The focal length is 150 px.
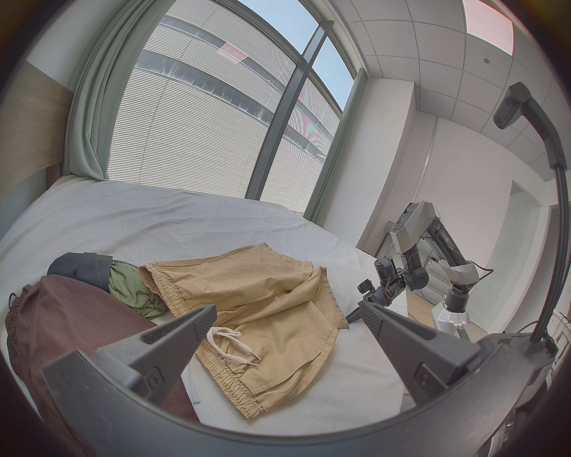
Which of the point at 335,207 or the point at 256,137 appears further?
the point at 335,207

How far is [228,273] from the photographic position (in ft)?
1.217

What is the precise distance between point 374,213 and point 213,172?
6.770ft

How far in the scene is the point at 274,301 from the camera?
0.333 meters

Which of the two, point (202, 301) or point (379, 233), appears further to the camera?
point (379, 233)

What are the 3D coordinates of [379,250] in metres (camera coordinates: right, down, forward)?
(1.584, 0.368, 2.323)

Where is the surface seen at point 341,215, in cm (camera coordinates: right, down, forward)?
(83.4, -19.8, 218.4)

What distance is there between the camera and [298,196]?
2.150m

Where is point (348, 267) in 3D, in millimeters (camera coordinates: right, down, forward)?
(321, 196, 737)

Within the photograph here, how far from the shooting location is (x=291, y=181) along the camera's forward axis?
1.922 metres

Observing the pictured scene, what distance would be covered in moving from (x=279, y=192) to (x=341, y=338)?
171.4 centimetres

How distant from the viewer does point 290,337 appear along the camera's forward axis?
0.275 meters

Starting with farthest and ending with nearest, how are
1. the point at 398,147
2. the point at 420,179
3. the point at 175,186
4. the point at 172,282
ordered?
1. the point at 420,179
2. the point at 398,147
3. the point at 175,186
4. the point at 172,282

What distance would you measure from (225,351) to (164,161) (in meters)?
1.254

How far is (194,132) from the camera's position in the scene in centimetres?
95.5

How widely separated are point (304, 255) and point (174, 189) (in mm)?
937

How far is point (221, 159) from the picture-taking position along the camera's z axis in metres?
1.242

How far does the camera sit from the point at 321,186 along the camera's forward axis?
2165 millimetres

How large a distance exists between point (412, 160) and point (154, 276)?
10.362 ft

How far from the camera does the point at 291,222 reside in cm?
123.2

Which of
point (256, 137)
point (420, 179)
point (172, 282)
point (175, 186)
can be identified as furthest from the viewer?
point (420, 179)

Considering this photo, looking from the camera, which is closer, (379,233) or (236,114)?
(236,114)

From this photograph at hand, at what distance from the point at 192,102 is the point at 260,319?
1.398m
